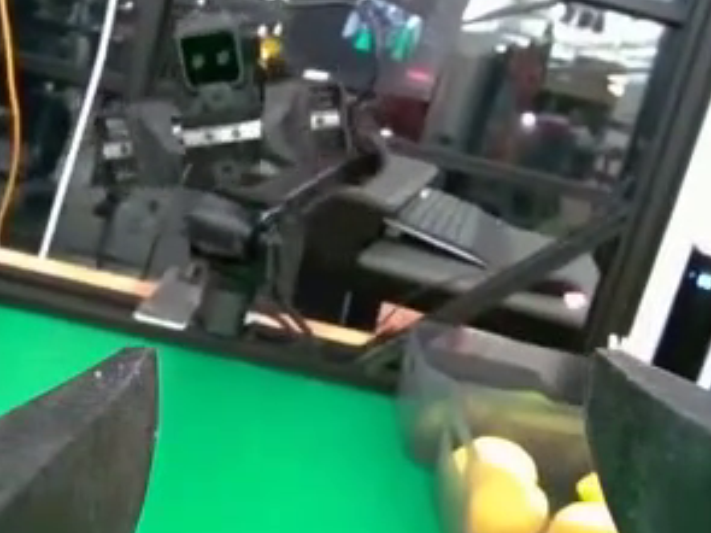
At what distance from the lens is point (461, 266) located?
1.104 m

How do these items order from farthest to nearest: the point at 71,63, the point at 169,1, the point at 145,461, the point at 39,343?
the point at 71,63, the point at 169,1, the point at 39,343, the point at 145,461

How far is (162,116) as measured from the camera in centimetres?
54.8

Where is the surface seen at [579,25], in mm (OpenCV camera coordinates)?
(1019, -1105, 3611)

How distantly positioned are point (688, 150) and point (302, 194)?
35.8 centimetres

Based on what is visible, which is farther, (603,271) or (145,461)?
(603,271)

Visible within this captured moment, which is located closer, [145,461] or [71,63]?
[145,461]

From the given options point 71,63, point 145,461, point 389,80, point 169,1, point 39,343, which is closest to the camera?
point 145,461

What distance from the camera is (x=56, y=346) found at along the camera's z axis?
670mm

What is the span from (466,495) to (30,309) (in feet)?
1.472

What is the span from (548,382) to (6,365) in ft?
1.618

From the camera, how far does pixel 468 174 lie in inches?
147.86

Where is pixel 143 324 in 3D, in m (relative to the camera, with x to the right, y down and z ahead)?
(-0.203, 0.055, 0.734)

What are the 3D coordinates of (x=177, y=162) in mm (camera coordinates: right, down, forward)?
(-126, -73, 542)

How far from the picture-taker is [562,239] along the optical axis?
29.43 inches

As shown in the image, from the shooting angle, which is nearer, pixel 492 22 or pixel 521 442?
pixel 521 442

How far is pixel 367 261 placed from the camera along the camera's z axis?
1.052 m

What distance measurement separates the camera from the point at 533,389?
0.768m

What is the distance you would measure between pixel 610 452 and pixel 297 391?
2.031 ft

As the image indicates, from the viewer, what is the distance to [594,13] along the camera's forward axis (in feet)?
11.788

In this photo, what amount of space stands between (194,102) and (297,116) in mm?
80

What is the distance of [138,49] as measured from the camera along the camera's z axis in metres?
1.100

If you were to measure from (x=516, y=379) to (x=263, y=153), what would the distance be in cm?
35.1
